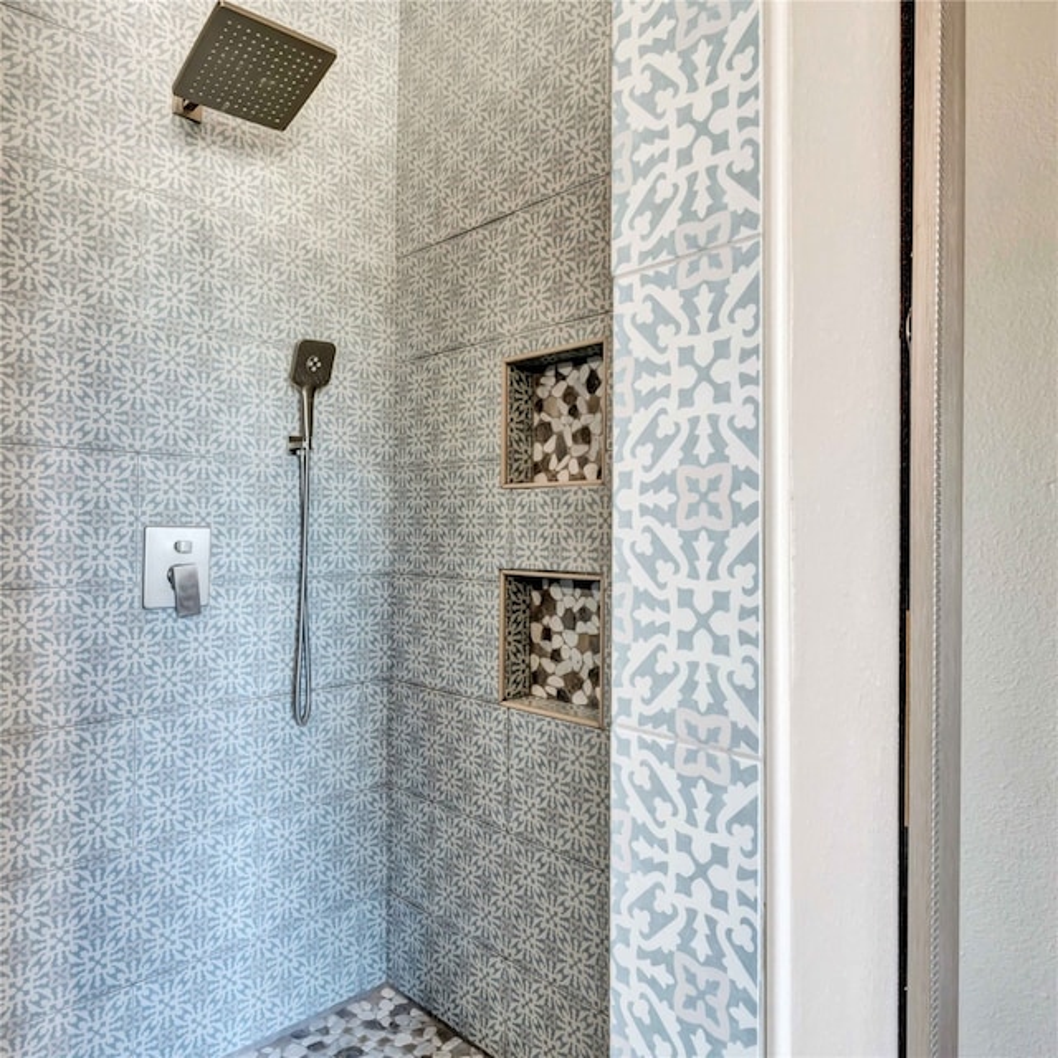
The shower control plate measures 14 cm across.
Measured from the camera, the shower hose is 216 cm away.
The span of the lower recessed niche at x=552, y=643 along its longest direction is 32 cm.
Lengthwise, the upper recessed niche at x=554, y=417 comes in at around 30 cm.
